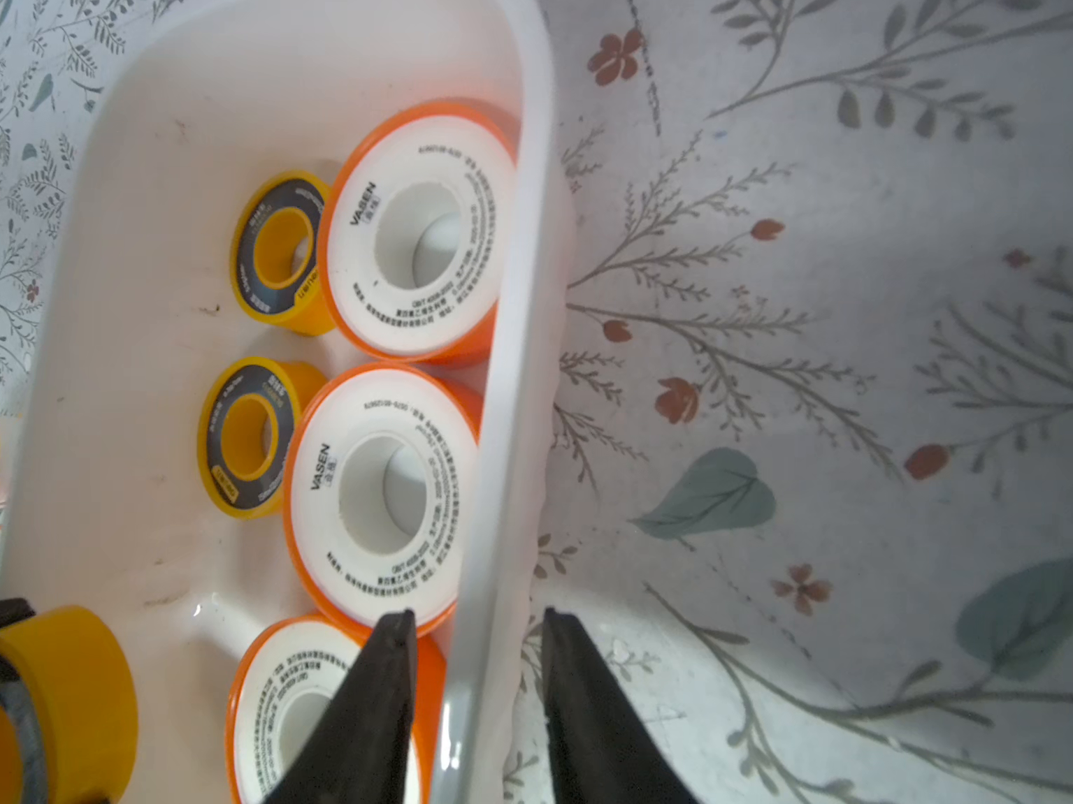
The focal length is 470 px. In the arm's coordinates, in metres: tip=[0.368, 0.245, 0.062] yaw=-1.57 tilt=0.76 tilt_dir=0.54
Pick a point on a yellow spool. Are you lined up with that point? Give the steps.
Yellow spool: at (36, 691)
Going straight down, the gripper lands at: (478, 643)
Error right in the image ≈ -0.102 m
Error up in the image ≈ -0.017 m
Image right, in the arm's axes = (cos(yaw), sin(yaw)) = (cos(-1.57), sin(-1.57)) = (0.001, -1.000)
Image up, in the arm's axes = (-sin(yaw), cos(yaw)) = (1.000, 0.001)
Move = error right · image right + error up · image up = -0.102 · (0.001, -1.000) + (-0.017) · (1.000, 0.001) = (-0.017, 0.102) m
Goal = tip + move = (0.368, 0.245) + (-0.017, 0.102) = (0.351, 0.347) m
Length of the move = √((-0.017)² + 0.102²) = 0.103 m
Lined up (within 0.02 m)? 0.103 ≥ 0.02, so no
